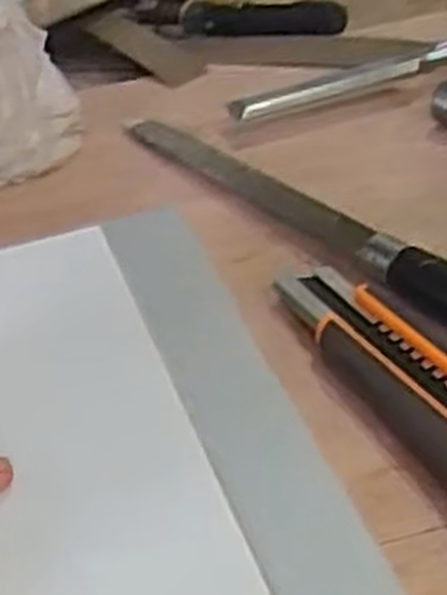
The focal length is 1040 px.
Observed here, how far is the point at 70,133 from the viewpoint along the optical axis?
1.945ft

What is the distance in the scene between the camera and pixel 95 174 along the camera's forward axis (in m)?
0.571

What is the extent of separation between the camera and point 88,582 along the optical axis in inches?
12.10

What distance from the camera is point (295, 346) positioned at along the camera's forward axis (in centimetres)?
42.9

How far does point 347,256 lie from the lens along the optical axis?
460mm

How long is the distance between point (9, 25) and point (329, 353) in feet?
1.020

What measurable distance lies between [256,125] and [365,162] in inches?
2.82

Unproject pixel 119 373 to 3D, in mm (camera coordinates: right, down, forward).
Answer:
(-38, 28, 379)

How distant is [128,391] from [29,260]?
114 millimetres

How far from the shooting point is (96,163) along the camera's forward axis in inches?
22.63

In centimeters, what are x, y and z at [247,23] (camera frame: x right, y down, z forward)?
(1.4, -17.4, 69.8)

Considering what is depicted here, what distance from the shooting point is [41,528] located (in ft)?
1.073

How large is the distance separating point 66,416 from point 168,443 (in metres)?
0.041

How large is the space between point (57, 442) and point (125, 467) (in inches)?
1.13

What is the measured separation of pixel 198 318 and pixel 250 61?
28.5 cm

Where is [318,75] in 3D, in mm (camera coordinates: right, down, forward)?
(55, -128, 634)

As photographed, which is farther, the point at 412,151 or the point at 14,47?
the point at 14,47

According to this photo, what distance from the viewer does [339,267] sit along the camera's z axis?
460 mm

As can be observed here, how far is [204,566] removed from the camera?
1.003 ft
